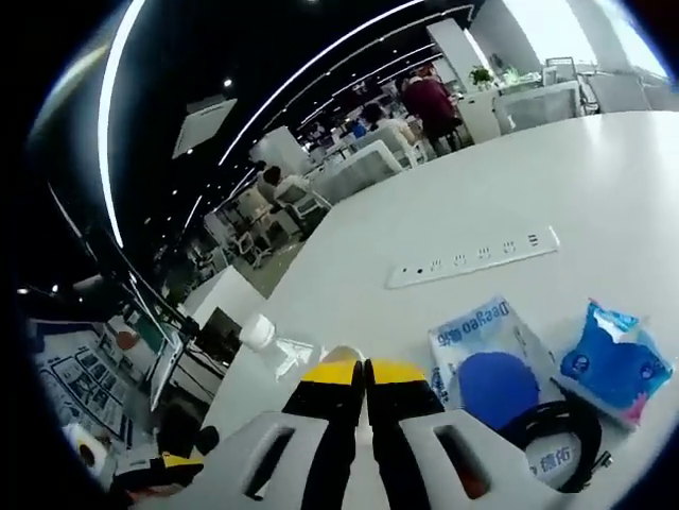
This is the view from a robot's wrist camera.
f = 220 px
> i need the depth for the bottle seen at (286, 353)
(Unit: centimetres) Digits only.
19.8
> The blue disc seen at (492, 383) vs the white power strip seen at (472, 258): is the first one farther from the camera?
No.
> From where the camera stands, is the point at (492, 154) or the point at (476, 337) closer?
point at (476, 337)
